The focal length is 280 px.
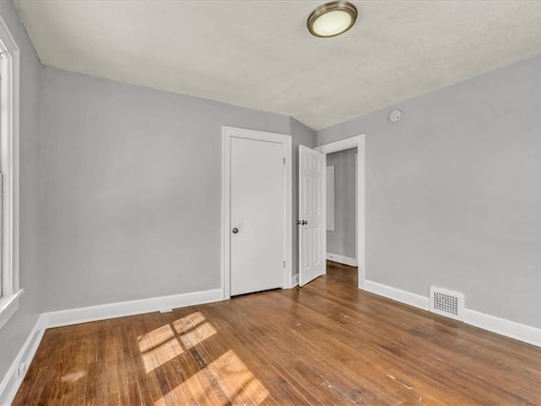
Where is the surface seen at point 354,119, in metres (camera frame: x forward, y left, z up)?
(4.09, -1.19, 1.18)

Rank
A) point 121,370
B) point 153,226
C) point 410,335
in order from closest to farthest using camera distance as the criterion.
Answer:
point 121,370, point 410,335, point 153,226

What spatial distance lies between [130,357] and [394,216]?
10.4 ft

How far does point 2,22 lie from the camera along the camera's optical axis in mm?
1479

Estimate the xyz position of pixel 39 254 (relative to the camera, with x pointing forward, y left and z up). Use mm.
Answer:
(2471, 2083, -467)

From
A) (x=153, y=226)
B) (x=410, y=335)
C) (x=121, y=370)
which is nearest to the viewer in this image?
(x=121, y=370)

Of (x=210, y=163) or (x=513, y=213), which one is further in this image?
(x=210, y=163)

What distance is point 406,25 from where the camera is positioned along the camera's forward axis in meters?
2.05

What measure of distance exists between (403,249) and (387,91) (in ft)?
6.03

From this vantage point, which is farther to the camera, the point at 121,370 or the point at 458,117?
the point at 458,117

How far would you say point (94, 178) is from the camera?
2.79 m

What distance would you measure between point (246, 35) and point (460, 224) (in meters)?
2.72

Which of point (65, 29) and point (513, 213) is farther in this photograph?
point (513, 213)

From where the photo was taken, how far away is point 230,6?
181 cm

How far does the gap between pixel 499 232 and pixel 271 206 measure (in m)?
2.40

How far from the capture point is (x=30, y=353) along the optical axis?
2030 millimetres

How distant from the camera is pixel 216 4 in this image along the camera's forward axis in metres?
1.79

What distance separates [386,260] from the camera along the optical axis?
367cm

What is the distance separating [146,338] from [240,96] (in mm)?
2701

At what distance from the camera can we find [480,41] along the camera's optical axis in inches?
89.0

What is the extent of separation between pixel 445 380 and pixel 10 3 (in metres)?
3.72

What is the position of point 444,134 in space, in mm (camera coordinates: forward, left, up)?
(3118, -1852, 729)

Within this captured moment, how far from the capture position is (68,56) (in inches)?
95.1
